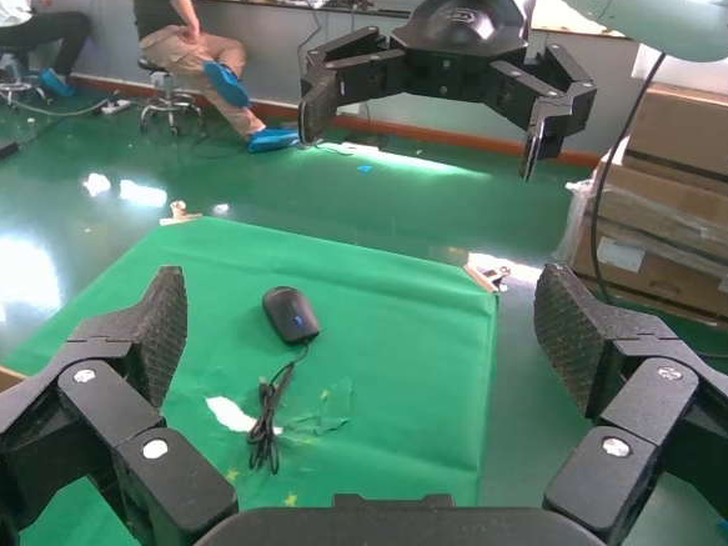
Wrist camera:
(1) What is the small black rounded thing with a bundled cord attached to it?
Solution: It is a wired computer mouse.
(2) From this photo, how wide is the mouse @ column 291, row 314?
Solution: 5.9 cm
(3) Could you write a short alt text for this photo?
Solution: Black robot grippers surround a green-covered work surface in a room with a shiny green floor.
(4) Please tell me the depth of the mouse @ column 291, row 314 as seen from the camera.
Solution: 73.2 cm
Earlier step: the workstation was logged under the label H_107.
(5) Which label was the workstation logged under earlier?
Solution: The workstation was logged under the label H_107.
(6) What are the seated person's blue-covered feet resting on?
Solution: The green floor
